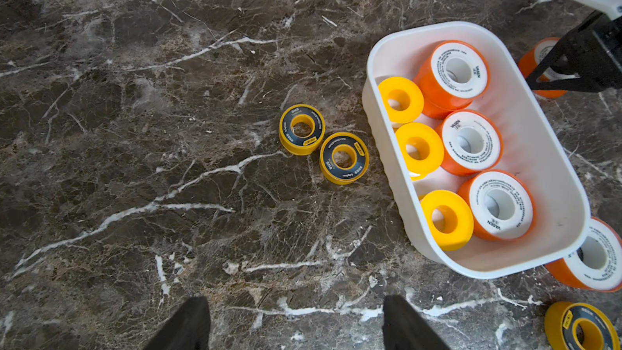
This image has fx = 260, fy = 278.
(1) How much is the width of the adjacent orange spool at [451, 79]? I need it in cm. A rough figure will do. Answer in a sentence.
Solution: Width-wise, the adjacent orange spool at [451, 79] comes in at 8 centimeters.
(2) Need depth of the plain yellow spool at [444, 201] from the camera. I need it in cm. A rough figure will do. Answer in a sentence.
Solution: From the viewpoint of this photo, the plain yellow spool at [444, 201] is 28 centimeters away.
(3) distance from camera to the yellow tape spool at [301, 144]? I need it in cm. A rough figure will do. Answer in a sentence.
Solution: The yellow tape spool at [301, 144] has a depth from the camera of 30 centimeters.
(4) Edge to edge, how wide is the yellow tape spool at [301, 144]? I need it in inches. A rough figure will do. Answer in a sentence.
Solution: To fit around the yellow tape spool at [301, 144], the fingers should spread 2 inches.
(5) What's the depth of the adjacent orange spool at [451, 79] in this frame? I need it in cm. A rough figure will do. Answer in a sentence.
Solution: The depth of the adjacent orange spool at [451, 79] is 30 centimeters.
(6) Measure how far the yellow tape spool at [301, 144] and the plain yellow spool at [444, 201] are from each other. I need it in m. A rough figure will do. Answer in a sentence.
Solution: The segment joining the yellow tape spool at [301, 144] and the plain yellow spool at [444, 201] has a length of 0.16 meters.
